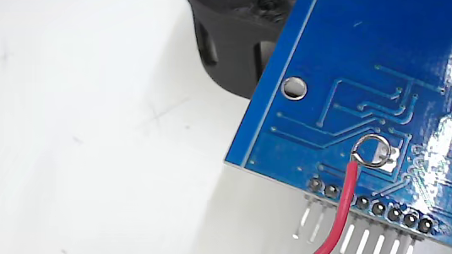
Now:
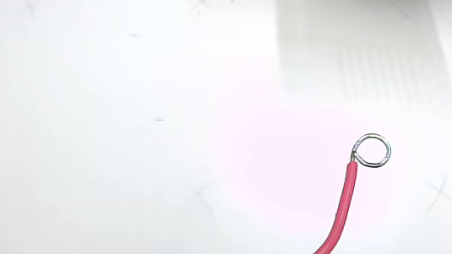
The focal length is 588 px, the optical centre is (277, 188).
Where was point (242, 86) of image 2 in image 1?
[151, 249]
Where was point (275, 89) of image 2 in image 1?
out of view
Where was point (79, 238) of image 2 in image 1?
out of view
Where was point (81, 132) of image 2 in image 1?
[4, 239]
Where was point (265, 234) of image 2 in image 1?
out of view
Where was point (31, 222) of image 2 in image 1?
out of view
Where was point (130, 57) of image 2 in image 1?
[65, 170]
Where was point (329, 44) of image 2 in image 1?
[265, 224]
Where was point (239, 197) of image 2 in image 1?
out of view
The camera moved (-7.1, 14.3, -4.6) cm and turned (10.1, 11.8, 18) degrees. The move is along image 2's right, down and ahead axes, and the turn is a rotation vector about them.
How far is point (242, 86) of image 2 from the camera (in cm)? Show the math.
Match in image 1: (151, 249)
Lens distortion: small
With the camera's turn undone = (151, 249) rotated by (-10.1, -11.8, -18) degrees = (56, 424)
Disparity in y = 424 - 86 = 338 px
Pixels from centre = 424 - 188 = 236 px
Depth = (focal length · move down - pixels from centre · move ahead) / disparity = (588 · 14.3 - 236 · (-4.6)) / 338 = (8408.4 - (-1085.6)) / 338 = 9494 / 338 = 28.1 cm
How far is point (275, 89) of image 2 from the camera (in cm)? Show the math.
Match in image 1: out of view, so can't triangulate
Depth ≈ 27.6 cm
